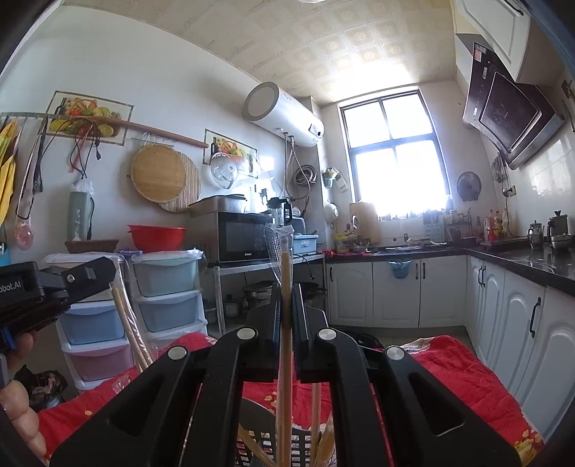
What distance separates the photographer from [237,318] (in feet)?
4.083

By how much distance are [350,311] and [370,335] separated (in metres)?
0.287

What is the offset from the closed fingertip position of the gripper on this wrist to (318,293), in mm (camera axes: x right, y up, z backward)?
(270, -432, -1630)

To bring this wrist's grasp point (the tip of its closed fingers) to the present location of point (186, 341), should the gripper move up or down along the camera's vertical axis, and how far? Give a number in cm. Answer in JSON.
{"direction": "down", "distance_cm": 27.5}

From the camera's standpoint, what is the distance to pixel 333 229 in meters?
2.379

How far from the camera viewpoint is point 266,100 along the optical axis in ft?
5.193

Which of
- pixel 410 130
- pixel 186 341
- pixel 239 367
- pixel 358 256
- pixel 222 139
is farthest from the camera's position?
pixel 410 130

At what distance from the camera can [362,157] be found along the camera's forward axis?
2392 mm

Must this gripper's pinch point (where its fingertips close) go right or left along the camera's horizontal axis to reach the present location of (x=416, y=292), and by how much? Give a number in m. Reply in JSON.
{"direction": "right", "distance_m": 1.025}

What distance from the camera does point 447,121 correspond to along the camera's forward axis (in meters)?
1.685

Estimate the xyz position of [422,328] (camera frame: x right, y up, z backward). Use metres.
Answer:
(1.115, -0.751, -1.438)

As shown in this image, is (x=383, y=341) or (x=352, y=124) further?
(x=352, y=124)

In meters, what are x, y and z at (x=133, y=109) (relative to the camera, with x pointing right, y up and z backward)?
(-0.920, 0.768, -0.926)

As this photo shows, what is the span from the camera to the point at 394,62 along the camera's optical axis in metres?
1.565

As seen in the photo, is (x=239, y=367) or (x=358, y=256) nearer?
(x=239, y=367)

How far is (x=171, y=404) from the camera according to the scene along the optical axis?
0.135ft

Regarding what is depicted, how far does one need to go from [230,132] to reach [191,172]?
0.578m

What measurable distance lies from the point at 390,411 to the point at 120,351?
93.6cm

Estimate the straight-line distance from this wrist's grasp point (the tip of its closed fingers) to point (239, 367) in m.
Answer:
0.069

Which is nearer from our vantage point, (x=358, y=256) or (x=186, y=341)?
(x=186, y=341)

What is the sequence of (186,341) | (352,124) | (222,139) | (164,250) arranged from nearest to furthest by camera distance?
1. (186,341)
2. (164,250)
3. (222,139)
4. (352,124)

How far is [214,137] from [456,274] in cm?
211.1

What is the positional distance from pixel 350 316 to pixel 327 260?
546 mm

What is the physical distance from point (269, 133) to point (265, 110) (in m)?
0.440

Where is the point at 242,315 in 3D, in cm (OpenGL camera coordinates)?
(-27.2, -49.6, -130.0)

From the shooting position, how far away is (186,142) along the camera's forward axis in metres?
1.266

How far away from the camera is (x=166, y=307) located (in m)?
0.784
